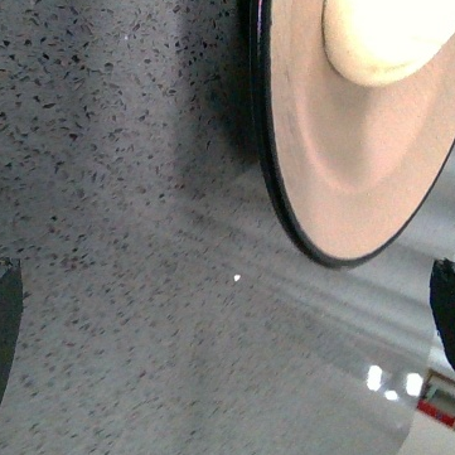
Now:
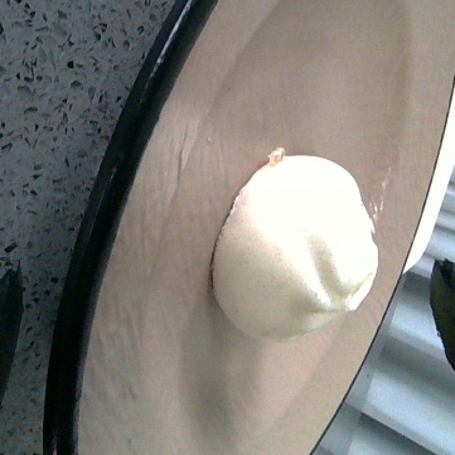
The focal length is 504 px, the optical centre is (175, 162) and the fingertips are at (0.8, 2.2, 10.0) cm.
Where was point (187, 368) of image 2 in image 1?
[312, 112]
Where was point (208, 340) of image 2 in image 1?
[326, 92]
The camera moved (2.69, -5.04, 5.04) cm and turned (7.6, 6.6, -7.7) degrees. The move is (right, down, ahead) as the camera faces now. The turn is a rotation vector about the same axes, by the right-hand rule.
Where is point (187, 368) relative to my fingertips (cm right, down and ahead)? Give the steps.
In image 1: (312, 112)
Lens distortion: small
Corrected for the turn = (312, 112) rotated by (-7.6, -6.6, 7.7) degrees = (252, 194)
Disparity in y = 194 - 368 = -174 px
Pixels from centre = 194 - 162 = 32 px
Depth = (focal length * move down - pixels from centre * move ahead) / disparity = (504 * (-5.04) - 32 * 5.04) / (-174) = (-2540.16 - 161.28) / (-174) = -2701.44 / (-174) = 15.5 cm
Right of the camera = (x - centre x) * depth / focal length = (187 - 175) * 15.5 / 504 = 0.4 cm
Down from the camera = (y - centre y) * depth / focal length = (368 - 162) * 15.5 / 504 = 6.3 cm
From the fingertips = (right, down, depth) - fingertips = (0.4, 6.3, 15.5) - (0.8, 2.2, 10.0) = (-0.4, 4.1, 5.5) cm
Between the fingers? no
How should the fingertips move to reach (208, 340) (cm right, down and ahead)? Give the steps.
In image 1: (326, 92)
Lens distortion: small
Corrected for the turn = (326, 92) rotated by (-7.6, -6.6, 7.7) degrees = (267, 176)
Disparity in y = 176 - 340 = -164 px
Pixels from centre = 176 - 162 = 14 px
Depth = (focal length * move down - pixels from centre * move ahead) / disparity = (504 * (-5.04) - 14 * 5.04) / (-164) = (-2540.16 - 70.56) / (-164) = -2610.72 / (-164) = 15.9 cm
Right of the camera = (x - centre x) * depth / focal length = (208 - 175) * 15.9 / 504 = 1.0 cm
Down from the camera = (y - centre y) * depth / focal length = (340 - 162) * 15.9 / 504 = 5.6 cm
From the fingertips = (right, down, depth) - fingertips = (1.0, 5.6, 15.9) - (0.8, 2.2, 10.0) = (0.2, 3.4, 5.9) cm
Between the fingers? no
